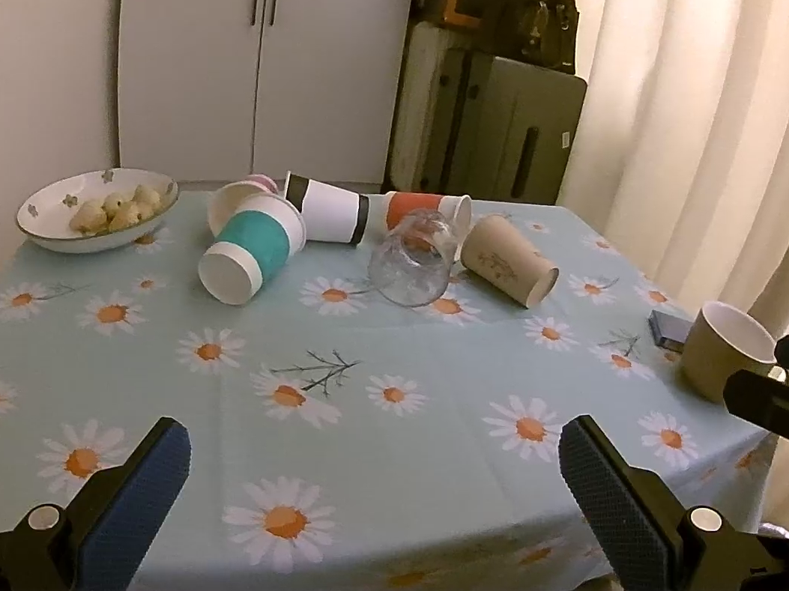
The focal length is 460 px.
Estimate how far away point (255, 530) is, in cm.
22.4
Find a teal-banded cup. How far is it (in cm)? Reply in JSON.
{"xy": [261, 237], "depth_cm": 38.6}
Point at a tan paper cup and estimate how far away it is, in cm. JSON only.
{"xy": [497, 254], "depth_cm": 44.9}
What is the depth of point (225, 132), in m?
1.52
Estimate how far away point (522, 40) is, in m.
1.09
